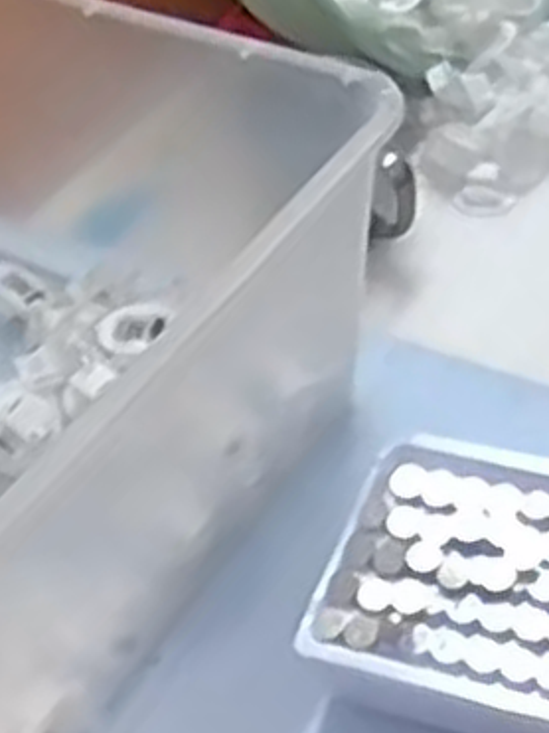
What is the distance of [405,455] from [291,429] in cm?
5.5

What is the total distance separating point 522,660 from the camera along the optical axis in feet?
1.385

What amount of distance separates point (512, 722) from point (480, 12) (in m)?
0.448

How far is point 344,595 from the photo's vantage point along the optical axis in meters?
0.446

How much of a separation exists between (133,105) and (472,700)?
1.174 feet

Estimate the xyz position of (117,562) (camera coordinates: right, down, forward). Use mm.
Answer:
(-55, 69, 487)

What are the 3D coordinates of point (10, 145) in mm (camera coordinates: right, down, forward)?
(-130, -110, 683)

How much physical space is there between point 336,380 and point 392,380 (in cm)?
3.6

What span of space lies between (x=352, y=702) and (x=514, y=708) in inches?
2.49

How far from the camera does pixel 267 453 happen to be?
20.29 inches

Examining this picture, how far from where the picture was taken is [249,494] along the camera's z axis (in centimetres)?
51.5

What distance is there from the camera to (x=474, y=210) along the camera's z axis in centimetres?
71.4

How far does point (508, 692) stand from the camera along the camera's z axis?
16.28 inches

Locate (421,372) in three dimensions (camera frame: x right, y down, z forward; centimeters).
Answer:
(6.2, 0.3, 56.4)

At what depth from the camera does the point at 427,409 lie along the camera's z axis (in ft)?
1.830

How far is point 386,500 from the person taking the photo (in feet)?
1.527

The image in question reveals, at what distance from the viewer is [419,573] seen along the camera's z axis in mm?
445
